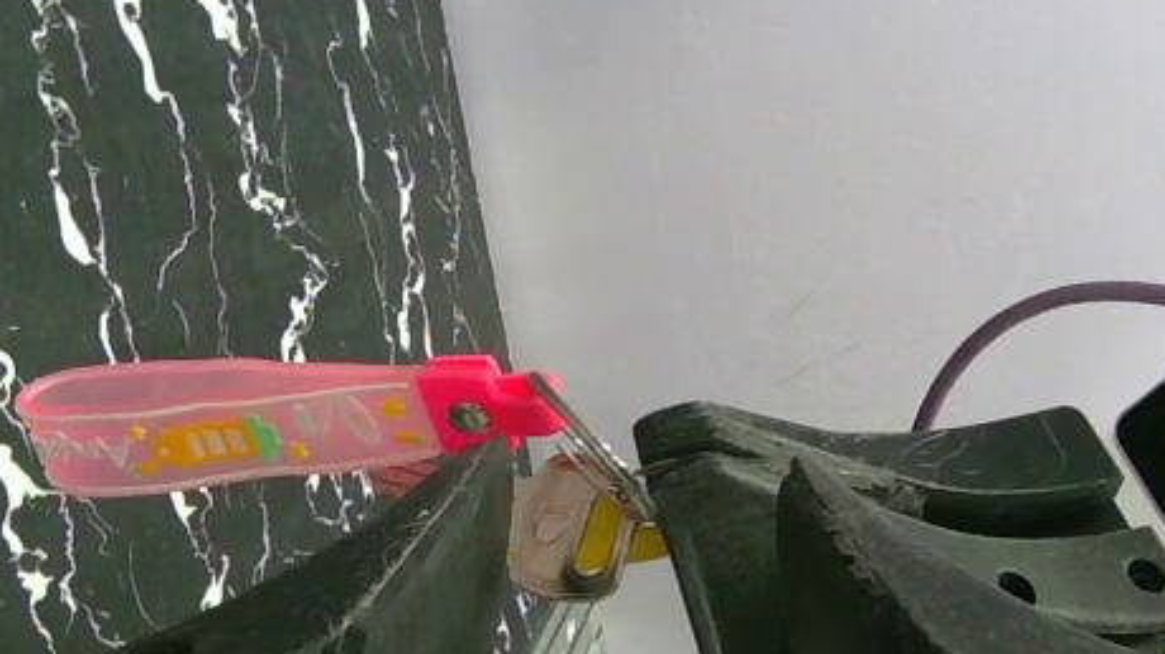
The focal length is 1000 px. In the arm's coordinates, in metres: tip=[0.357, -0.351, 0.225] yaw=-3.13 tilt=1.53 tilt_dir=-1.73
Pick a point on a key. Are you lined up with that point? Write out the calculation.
Key: pixel (593, 543)
Spot straight below the gripper: left of the picture
Error right in the picture ≈ 0.017 m
Error up in the picture ≈ -0.005 m
Picture right, in the arm's axes = (cos(yaw), sin(yaw)) = (cos(-3.13), sin(-3.13)) = (-1.000, -0.012)
Picture up, in the arm's axes = (-sin(yaw), cos(yaw)) = (0.012, -1.000)
Move = error right · picture right + error up · picture up = 0.017 · (-1.000, -0.012) + (-0.005) · (0.012, -1.000) = (-0.017, 0.005) m
Target = tip + move = (0.357, -0.351) + (-0.017, 0.005) = (0.340, -0.346) m
Distance to move = √((-0.017)² + 0.005²) = 0.018 m
Lined up (within 0.02 m)? 0.018 < 0.02, so yes
